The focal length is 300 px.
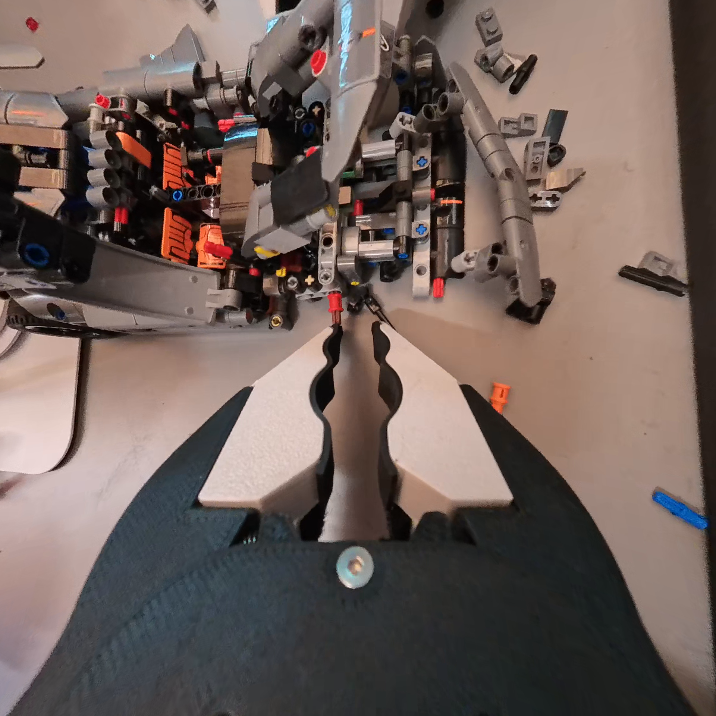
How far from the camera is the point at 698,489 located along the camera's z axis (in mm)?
119

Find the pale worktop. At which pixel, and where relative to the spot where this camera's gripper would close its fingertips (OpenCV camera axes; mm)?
[562, 387], offset (90, 29, -19)

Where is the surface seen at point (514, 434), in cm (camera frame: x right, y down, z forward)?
(4.0, 2.0, 7.8)

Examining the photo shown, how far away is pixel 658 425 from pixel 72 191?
0.258m

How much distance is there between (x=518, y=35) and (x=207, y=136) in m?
0.163

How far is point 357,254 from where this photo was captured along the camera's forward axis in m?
0.134

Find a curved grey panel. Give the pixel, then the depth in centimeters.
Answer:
[499,170], 12.6 centimeters

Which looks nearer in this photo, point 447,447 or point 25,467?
point 447,447

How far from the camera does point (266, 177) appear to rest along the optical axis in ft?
0.410

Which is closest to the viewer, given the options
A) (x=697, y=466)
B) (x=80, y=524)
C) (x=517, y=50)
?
(x=697, y=466)

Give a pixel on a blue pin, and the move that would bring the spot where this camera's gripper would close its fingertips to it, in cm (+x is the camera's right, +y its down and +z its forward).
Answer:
(680, 509), offset (12.3, 7.4, -3.6)

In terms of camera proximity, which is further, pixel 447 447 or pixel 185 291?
pixel 185 291

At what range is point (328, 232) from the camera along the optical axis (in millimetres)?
132

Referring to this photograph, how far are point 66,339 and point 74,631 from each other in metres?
0.219

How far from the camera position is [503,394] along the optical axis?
0.436 feet

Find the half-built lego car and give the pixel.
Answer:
[248, 186]

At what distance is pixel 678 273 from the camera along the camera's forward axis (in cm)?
12.5

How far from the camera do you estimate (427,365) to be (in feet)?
0.339

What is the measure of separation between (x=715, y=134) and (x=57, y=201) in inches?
10.12

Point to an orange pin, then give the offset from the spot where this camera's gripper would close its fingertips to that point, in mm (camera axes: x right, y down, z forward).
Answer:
[499,397], offset (63, 33, -18)

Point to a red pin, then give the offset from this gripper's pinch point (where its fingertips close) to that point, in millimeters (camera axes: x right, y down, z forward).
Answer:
(334, 302), offset (-11, -11, -8)

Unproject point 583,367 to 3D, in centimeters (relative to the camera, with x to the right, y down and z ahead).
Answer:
(9.8, 0.4, 13.1)

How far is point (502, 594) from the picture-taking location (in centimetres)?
4.6
